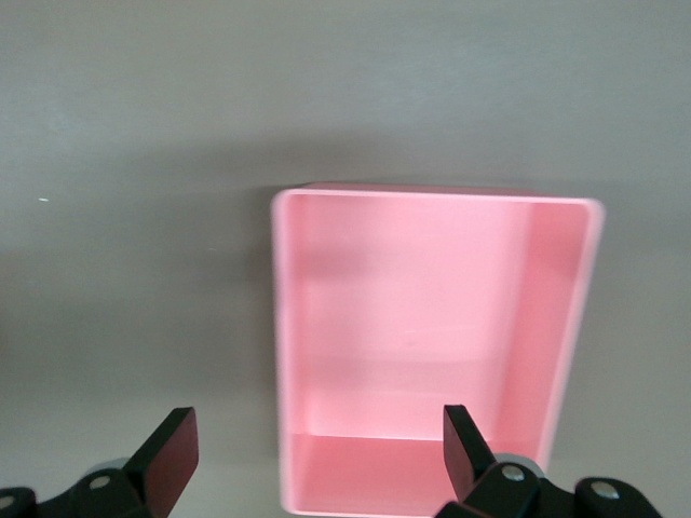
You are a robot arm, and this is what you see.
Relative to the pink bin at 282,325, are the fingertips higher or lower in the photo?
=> Lower
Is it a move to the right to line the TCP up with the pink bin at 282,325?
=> No
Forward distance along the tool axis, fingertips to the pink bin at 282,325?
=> 18.9 centimeters
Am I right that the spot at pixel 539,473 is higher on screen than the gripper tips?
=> No
